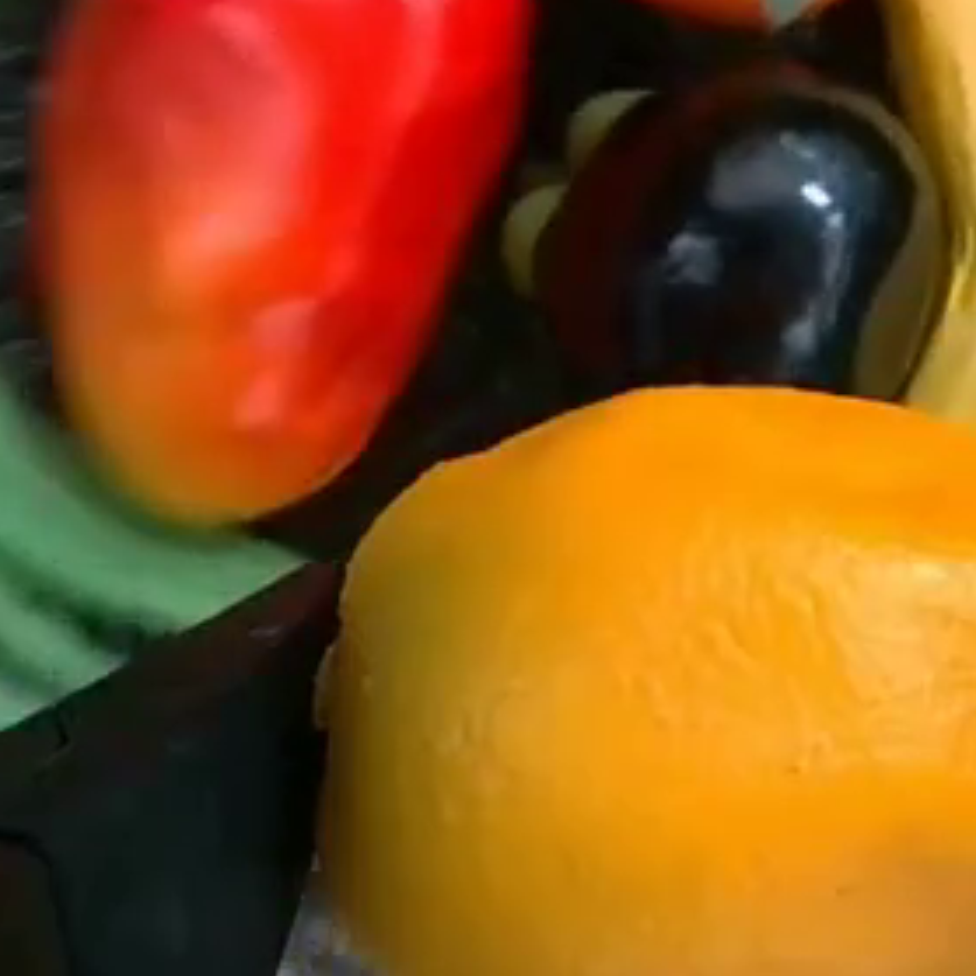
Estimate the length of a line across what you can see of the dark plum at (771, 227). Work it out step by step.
Actual size ≈ 5.9 cm
Edges: (552, 222), (940, 231)
Size in the image = √((940 − 552)² + (231 − 222)²) = 388 px
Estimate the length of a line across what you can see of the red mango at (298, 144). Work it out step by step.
Actual size ≈ 6.9 cm
Edges: (54, 50), (482, 215)
Size in the image = √((482 − 54)² + (215 − 50)²) = 459 px
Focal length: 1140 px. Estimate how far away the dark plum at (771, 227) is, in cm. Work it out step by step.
Depth = focal length × actual size / size in the image = 1140 × 5.9 / 388 = 17.3 cm
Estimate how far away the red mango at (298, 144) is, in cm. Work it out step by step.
Depth = focal length × actual size / size in the image = 1140 × 6.9 / 459 = 17.1 cm
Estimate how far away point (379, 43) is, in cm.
16.5
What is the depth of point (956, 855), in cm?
7.6
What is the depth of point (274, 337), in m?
0.167
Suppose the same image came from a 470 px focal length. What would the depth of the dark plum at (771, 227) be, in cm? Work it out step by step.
Depth = focal length × actual size / size in the image = 470 × 5.9 / 388 = 7.1 cm
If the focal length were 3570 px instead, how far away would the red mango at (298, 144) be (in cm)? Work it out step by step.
Depth = focal length × actual size / size in the image = 3570 × 6.9 / 459 = 53.7 cm
